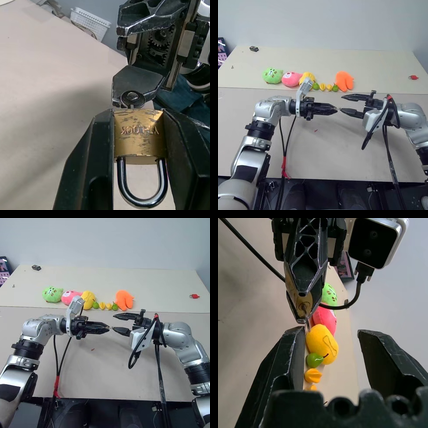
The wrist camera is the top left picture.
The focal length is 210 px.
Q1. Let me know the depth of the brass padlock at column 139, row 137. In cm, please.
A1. The brass padlock at column 139, row 137 sits about 8.6 cm away.

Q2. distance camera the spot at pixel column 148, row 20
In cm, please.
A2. It's 11.1 cm away.

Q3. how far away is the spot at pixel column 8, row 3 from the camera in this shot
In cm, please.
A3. The camera is 49.9 cm from the spot at pixel column 8, row 3.

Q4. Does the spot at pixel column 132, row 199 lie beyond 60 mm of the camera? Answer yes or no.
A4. Yes.

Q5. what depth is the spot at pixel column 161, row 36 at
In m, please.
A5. Its depth is about 0.150 m.

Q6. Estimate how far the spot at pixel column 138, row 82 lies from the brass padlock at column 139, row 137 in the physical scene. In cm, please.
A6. roughly 7.2 cm

